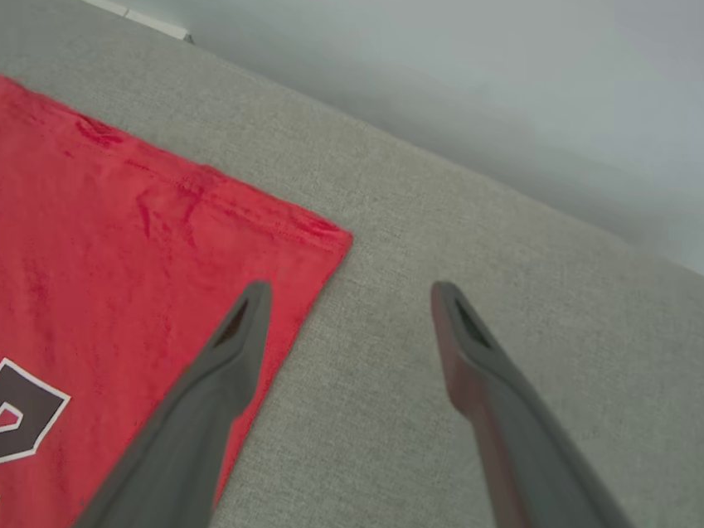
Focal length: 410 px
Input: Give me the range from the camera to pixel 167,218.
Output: 0.245 m
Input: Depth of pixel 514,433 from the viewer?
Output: 0.068 m
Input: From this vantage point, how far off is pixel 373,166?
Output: 0.280 m
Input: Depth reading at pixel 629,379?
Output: 0.259 m
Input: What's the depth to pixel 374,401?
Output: 0.232 m
